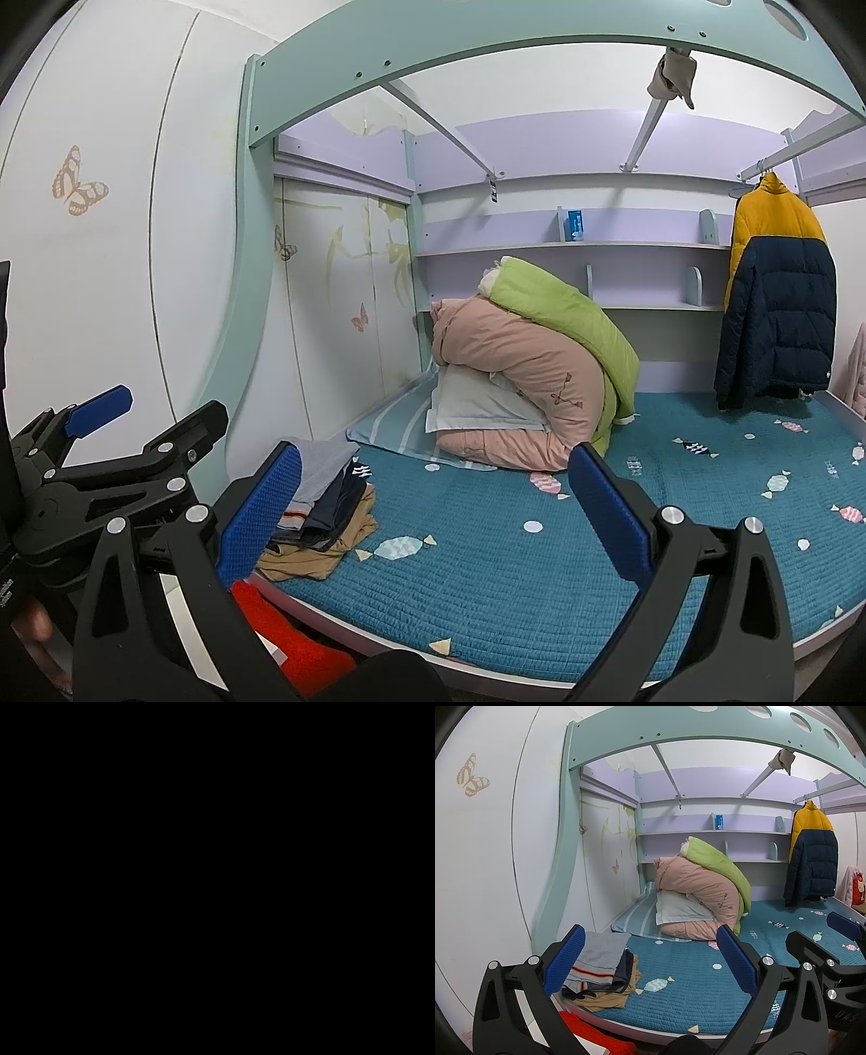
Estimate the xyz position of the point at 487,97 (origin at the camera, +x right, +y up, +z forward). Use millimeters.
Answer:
(248, 1128, 1136)

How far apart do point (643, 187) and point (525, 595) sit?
138.0 centimetres

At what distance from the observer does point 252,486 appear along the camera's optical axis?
0.276 ft

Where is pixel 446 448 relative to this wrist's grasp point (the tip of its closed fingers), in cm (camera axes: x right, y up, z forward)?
(3.9, -23.0, 77.3)

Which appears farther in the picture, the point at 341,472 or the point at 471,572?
the point at 341,472

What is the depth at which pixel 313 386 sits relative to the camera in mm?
912

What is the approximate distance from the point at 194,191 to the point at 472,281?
3.577 ft

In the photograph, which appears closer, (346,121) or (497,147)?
(346,121)

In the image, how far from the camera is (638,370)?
938 mm

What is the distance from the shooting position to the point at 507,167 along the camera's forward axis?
1.187 metres

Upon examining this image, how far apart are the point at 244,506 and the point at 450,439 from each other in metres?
0.840

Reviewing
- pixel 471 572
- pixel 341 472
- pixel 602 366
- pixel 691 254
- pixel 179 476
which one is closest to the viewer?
pixel 179 476

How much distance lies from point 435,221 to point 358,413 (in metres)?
0.881

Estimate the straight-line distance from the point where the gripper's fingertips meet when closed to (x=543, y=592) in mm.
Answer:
533

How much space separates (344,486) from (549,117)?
1476 mm

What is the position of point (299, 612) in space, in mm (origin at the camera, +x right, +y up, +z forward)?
(-273, -535, 483)

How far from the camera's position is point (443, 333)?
0.954m

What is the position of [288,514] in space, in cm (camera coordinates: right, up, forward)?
(-25.9, -29.4, 51.0)

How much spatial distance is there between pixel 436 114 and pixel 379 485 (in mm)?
948

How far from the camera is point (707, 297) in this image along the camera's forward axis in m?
0.937

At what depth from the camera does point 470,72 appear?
3.685ft

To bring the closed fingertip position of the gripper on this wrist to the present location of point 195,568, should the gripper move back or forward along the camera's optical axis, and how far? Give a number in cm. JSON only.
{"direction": "back", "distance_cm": 8.1}

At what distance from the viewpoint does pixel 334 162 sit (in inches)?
33.33

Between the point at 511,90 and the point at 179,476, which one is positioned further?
the point at 511,90

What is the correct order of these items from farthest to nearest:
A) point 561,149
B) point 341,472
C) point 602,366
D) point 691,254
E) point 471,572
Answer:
point 561,149, point 691,254, point 602,366, point 341,472, point 471,572

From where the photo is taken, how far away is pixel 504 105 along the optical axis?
1.122 meters

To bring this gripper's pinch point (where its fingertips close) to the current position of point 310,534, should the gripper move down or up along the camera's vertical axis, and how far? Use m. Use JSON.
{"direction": "down", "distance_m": 0.299}
